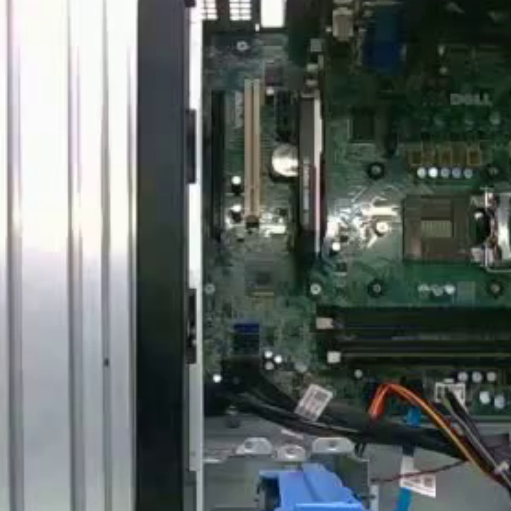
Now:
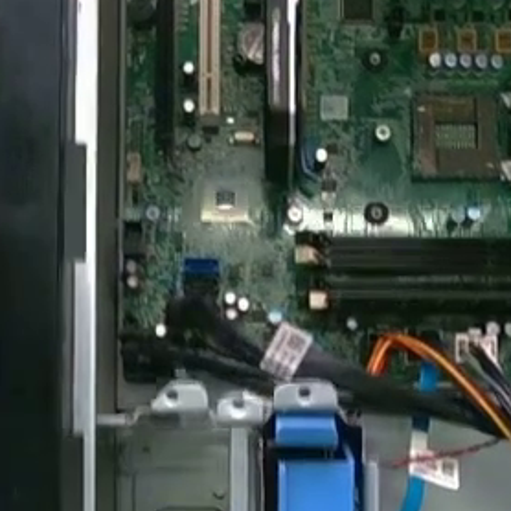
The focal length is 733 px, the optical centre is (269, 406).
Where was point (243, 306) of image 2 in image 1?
[278, 360]
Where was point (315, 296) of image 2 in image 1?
[331, 354]
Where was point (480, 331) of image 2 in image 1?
[453, 380]
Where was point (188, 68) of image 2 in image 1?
[236, 180]
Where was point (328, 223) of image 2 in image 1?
[340, 295]
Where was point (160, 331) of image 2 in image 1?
[217, 379]
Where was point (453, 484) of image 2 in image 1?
[431, 492]
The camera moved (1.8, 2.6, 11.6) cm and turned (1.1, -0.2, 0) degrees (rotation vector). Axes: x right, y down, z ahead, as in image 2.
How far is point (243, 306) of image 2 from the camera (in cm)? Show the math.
In image 1: (278, 360)
Lens distortion: small
With the camera's turn undone = (278, 360) rotated by (-1.1, 0.2, 0) degrees = (281, 374)
Parallax in y = 374 - 306 = 68 px
Pixels from centre = 374 - 406 = -32 px
Depth = (focal length * move down - pixels from centre * move ahead) / parallax = (733 * 2.6 - (-32) * 11.6) / 68 = (1905.8 - (-371.2)) / 68 = 2277 / 68 = 33.5 cm
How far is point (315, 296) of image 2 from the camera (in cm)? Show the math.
In image 1: (331, 354)
Lens distortion: small
With the camera's turn undone = (331, 354) rotated by (-1.1, 0.2, 0) degrees = (334, 368)
Parallax in y = 368 - 296 = 72 px
Pixels from centre = 368 - 406 = -38 px
Depth = (focal length * move down - pixels from centre * move ahead) / parallax = (733 * 2.6 - (-38) * 11.6) / 72 = (1905.8 - (-440.8)) / 72 = 2346.6 / 72 = 32.6 cm
